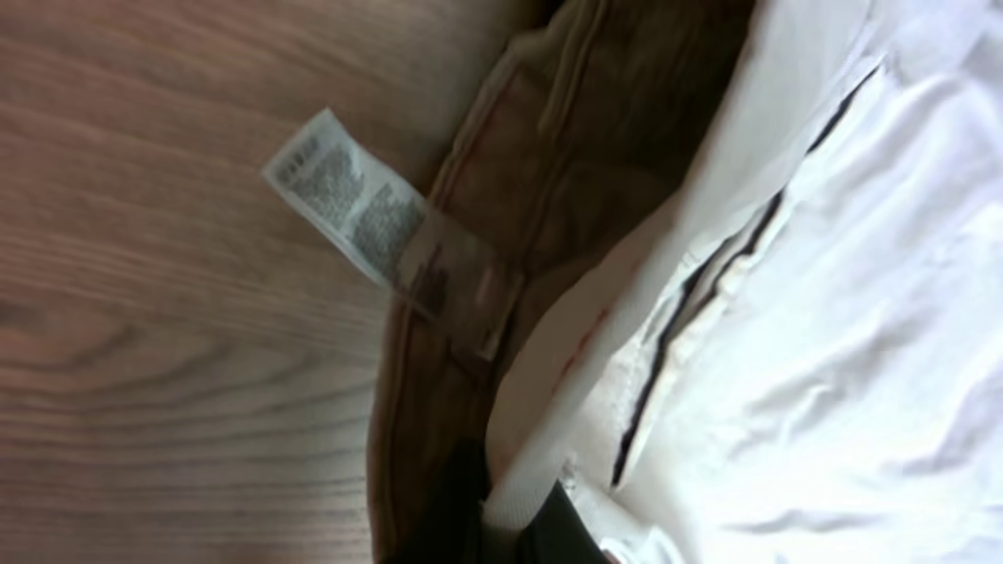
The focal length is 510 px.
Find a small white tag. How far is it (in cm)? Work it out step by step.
Pixel: (419, 256)
Edge pixels: (289, 143), (503, 324)
Span in the image = √((503 − 289)² + (324 − 143)²) = 280 px
Physical span ≈ 9.8 cm
Depth = focal length × physical span / span in the image = 510 × 9.8 / 280 = 17.9 cm
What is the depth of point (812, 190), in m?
0.205
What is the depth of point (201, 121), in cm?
16.6
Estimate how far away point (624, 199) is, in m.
0.191
